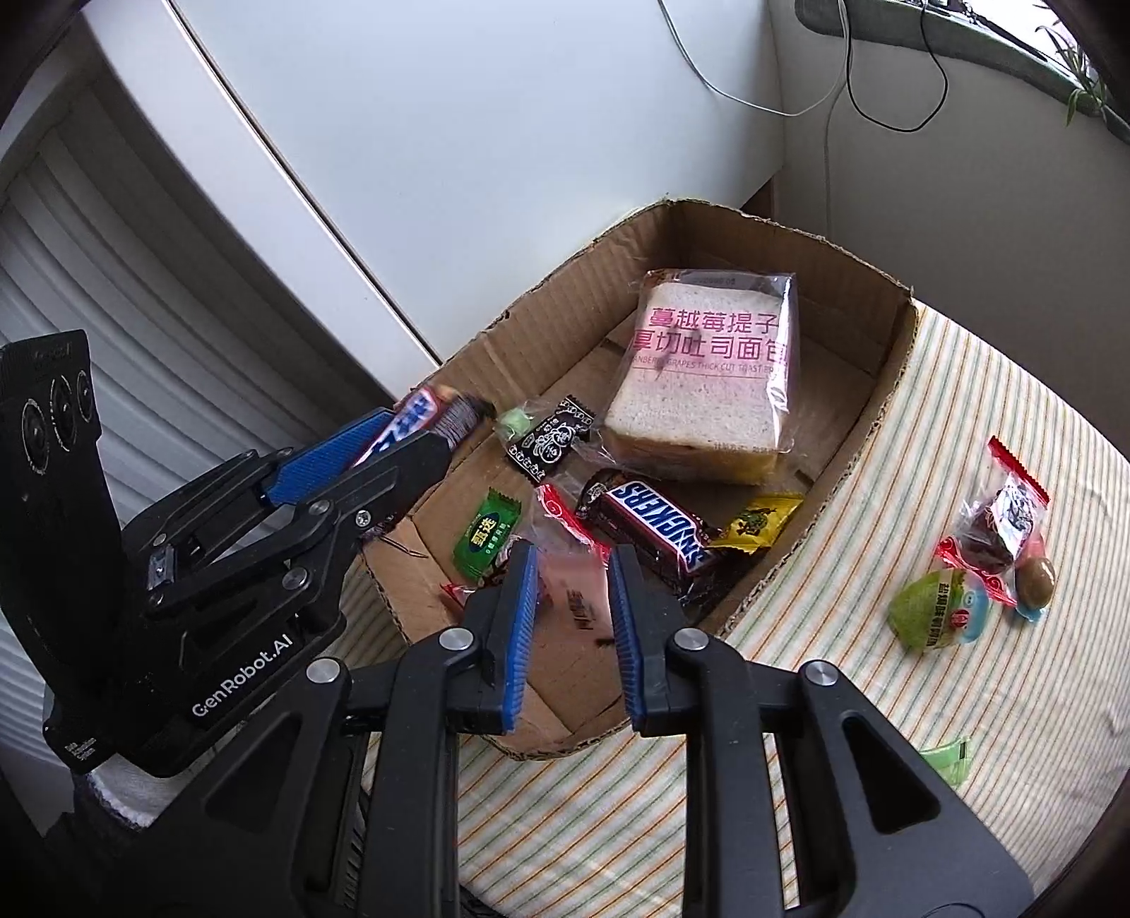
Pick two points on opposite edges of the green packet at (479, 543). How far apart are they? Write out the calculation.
Real size: about 4.6 cm
Edges: (462, 572), (508, 497)
Apparent size = sqrt((508 - 462)^2 + (572 - 497)^2) = 88 px
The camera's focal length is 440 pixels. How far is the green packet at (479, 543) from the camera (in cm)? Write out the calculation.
Depth = focal length * real size / apparent size = 440 * 4.6 / 88 = 23.0 cm
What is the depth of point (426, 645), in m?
0.074
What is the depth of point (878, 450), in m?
0.183
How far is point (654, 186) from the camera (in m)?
0.363
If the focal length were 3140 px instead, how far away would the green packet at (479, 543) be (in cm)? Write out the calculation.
Depth = focal length * real size / apparent size = 3140 * 4.6 / 88 = 164.1 cm
